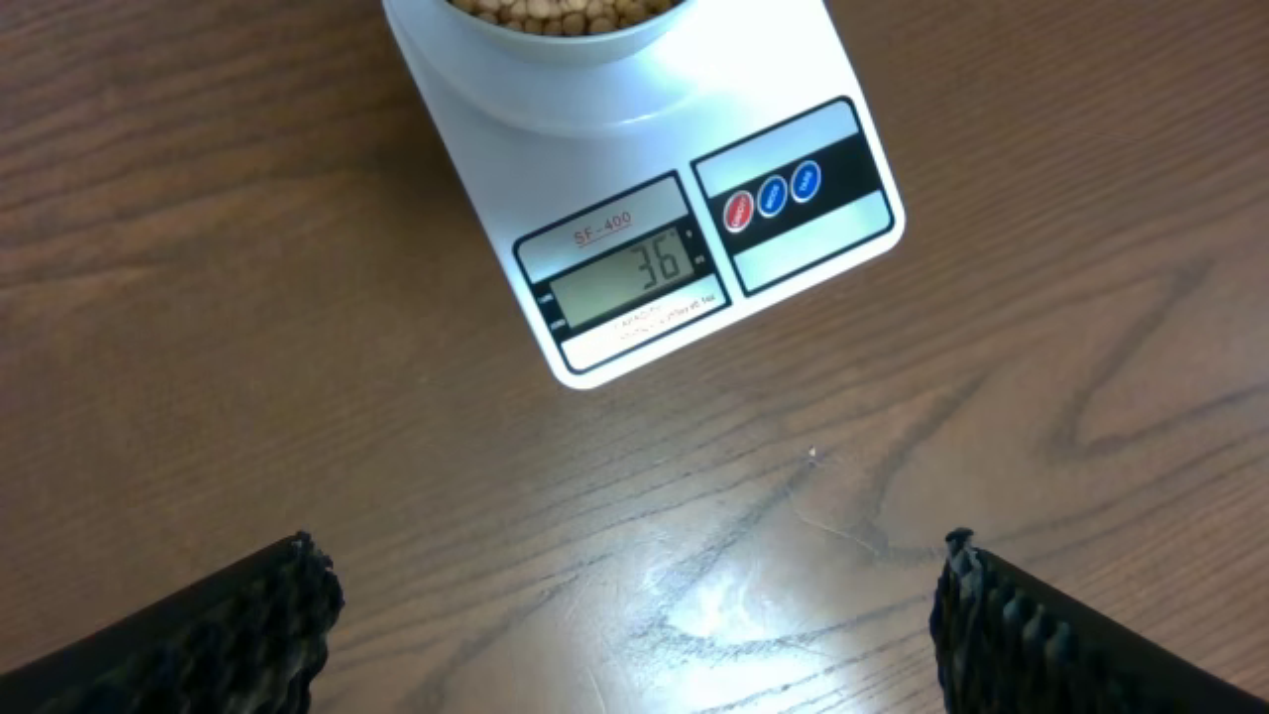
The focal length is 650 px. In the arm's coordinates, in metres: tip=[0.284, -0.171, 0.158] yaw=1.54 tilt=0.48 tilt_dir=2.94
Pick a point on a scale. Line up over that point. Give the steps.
Scale: at (677, 177)
Where the gripper would land: (599, 449)
Offset right in the image ≈ 0.027 m
Offset up in the image ≈ 0.103 m
Image right, in the arm's axes = (cos(yaw), sin(yaw)) = (cos(1.54), sin(1.54)) = (0.031, 1.000)
Image up, in the arm's axes = (-sin(yaw), cos(yaw)) = (-1.000, 0.031)
Move = offset right × image right + offset up × image up = 0.027 × (0.031, 1.000) + 0.103 × (-1.000, 0.031) = (-0.102, 0.030) m
New position = tip + move = (0.284, -0.171) + (-0.102, 0.030) = (0.182, -0.141) m
Length of the move = √((-0.102)² + 0.030²) = 0.106 m
Lined up to begin with (within 0.02 m)? 0.106 ≥ 0.02, so no
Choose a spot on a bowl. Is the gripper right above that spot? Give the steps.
Bowl: at (591, 48)
Where the gripper would land: (599, 449)
Offset right in the image ≈ -0.006 m
Offset up in the image ≈ 0.123 m
Image right, in the arm's axes = (cos(yaw), sin(yaw)) = (cos(1.54), sin(1.54)) = (0.031, 1.000)
Image up, in the arm's axes = (-sin(yaw), cos(yaw)) = (-1.000, 0.031)
Move = offset right × image right + offset up × image up = -0.006 × (0.031, 1.000) + 0.123 × (-1.000, 0.031) = (-0.123, -0.002) m
New position = tip + move = (0.284, -0.171) + (-0.123, -0.002) = (0.161, -0.173) m
Length of the move = √((-0.123)² + (-0.002)²) = 0.123 m
Lined up (within 0.02 m)? 0.123 ≥ 0.02, so no
